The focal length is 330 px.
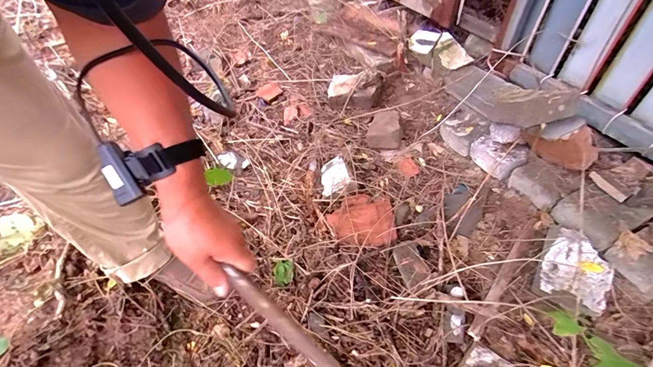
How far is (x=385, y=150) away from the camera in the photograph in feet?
3.234

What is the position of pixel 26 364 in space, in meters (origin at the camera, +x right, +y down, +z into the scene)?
(-0.539, 0.326, 0.596)

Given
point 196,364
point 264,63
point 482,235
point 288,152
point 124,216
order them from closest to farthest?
point 124,216 < point 196,364 < point 482,235 < point 288,152 < point 264,63

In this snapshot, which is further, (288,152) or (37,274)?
(288,152)

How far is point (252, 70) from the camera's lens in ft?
4.572

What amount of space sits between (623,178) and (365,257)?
22.80 inches

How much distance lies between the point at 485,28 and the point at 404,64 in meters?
0.266

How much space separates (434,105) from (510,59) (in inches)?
9.54

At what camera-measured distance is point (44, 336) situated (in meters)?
0.636

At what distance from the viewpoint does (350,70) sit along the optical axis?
126.2 cm

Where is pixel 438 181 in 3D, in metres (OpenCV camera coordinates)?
(0.304, -0.005, 0.897)

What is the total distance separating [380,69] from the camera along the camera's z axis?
45.95 inches

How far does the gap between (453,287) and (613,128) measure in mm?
530

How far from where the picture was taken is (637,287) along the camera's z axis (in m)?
0.611

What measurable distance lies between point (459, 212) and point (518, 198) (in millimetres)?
137

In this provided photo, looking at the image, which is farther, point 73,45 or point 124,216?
point 124,216

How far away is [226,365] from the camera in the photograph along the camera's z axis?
67.8 cm

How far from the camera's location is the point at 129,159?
361 millimetres

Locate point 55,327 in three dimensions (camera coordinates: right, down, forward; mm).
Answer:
(-533, 283, 653)

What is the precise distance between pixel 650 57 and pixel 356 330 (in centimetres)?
93.1

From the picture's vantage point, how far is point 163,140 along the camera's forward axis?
34.9cm

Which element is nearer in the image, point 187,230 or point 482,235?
point 187,230

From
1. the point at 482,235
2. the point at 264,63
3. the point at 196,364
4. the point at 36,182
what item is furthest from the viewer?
the point at 264,63
